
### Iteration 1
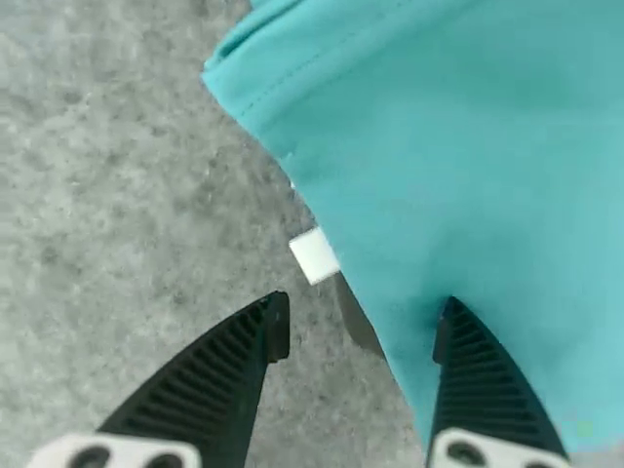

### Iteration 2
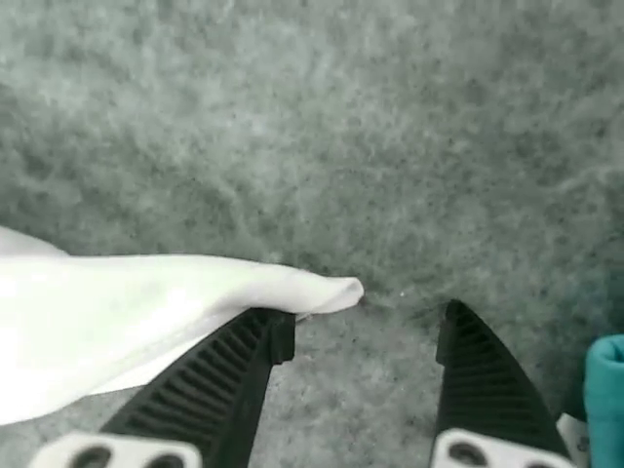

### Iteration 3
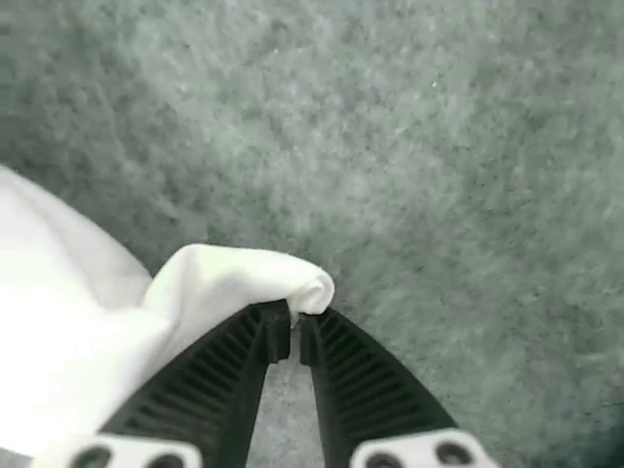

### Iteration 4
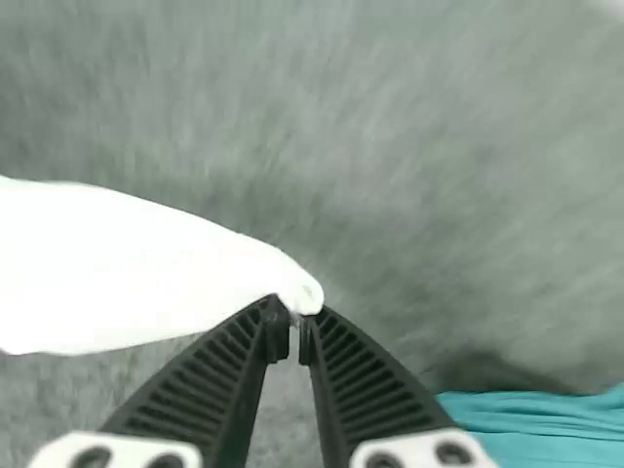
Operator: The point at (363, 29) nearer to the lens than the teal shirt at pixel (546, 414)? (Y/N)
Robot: N.
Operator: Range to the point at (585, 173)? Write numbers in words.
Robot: Twenty-eight centimetres.
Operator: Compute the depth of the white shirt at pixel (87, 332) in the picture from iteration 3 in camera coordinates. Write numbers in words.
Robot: Eleven centimetres.
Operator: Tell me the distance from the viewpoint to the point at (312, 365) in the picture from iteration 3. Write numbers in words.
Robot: Eleven centimetres.
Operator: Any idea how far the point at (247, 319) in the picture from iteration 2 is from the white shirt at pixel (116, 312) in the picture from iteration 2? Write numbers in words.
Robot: Three centimetres.
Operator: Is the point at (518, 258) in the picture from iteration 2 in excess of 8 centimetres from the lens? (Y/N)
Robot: Y.
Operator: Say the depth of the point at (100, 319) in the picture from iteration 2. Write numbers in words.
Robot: Eleven centimetres.
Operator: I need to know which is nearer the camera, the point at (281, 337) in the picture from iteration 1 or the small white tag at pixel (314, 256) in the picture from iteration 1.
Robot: The point at (281, 337) in the picture from iteration 1.
